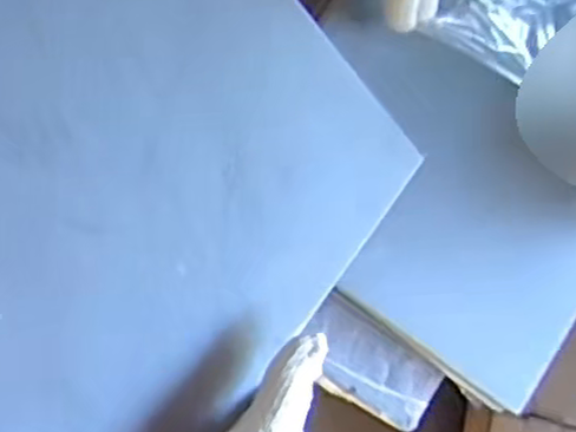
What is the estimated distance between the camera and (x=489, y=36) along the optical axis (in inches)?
25.69

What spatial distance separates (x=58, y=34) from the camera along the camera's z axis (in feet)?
1.129

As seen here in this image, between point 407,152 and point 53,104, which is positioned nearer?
point 53,104

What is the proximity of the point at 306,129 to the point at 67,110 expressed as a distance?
0.457ft

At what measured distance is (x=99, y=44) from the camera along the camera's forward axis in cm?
35.7

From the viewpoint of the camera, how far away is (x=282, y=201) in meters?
0.440

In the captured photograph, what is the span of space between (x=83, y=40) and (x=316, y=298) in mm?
198

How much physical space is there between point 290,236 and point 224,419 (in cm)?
10.5

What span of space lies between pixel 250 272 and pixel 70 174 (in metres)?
0.121

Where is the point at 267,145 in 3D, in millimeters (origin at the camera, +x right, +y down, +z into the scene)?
(-12, -37, 427)

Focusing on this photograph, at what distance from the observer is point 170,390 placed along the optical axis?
16.00 inches

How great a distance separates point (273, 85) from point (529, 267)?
422 millimetres

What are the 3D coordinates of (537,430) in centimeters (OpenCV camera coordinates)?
(34.0, 31.0, 131.6)

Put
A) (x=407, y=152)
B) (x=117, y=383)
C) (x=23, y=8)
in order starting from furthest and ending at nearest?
(x=407, y=152) → (x=117, y=383) → (x=23, y=8)

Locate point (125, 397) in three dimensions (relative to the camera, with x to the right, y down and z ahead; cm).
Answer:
(-8.1, 9.1, 38.7)

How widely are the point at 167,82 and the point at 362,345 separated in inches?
13.54

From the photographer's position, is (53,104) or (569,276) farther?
(569,276)

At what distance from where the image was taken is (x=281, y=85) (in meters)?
0.424

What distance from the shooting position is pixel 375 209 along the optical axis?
47.8cm

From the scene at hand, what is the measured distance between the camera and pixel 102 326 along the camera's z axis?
14.83 inches

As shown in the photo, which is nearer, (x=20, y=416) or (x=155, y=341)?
(x=20, y=416)

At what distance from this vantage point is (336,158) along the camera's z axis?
0.452 m

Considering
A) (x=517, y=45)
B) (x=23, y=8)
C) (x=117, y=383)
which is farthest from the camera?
(x=517, y=45)
